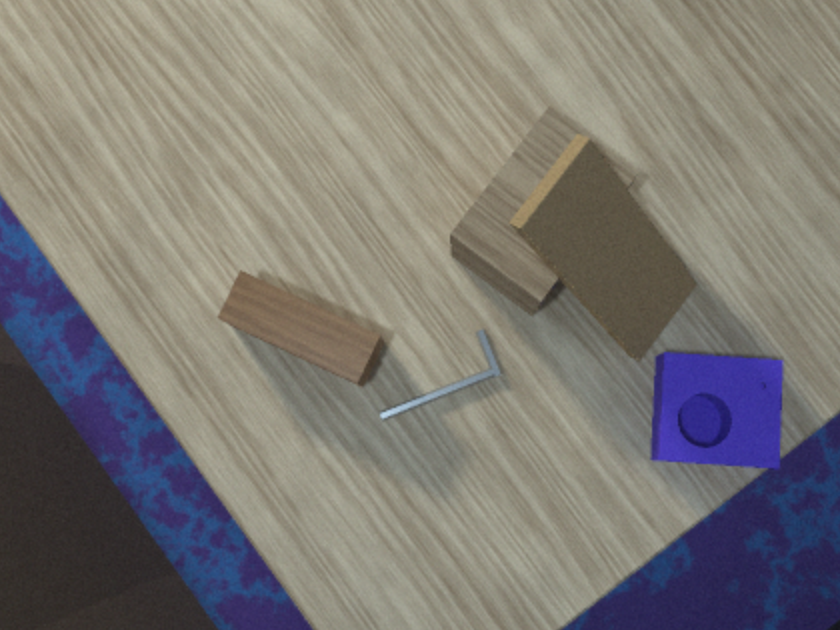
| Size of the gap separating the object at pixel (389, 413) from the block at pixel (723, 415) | 3.8 in |
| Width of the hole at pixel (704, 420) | 1.3 in |
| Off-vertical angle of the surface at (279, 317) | 90° |
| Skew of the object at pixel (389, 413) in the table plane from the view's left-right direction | 21° |
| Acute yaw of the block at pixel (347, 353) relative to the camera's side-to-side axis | 25° |
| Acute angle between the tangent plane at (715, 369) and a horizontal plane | 0° |
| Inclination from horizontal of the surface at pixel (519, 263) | 0° |
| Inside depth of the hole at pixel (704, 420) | 1.1 in |
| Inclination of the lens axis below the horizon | 82° |
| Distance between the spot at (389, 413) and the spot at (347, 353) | 2.2 in |
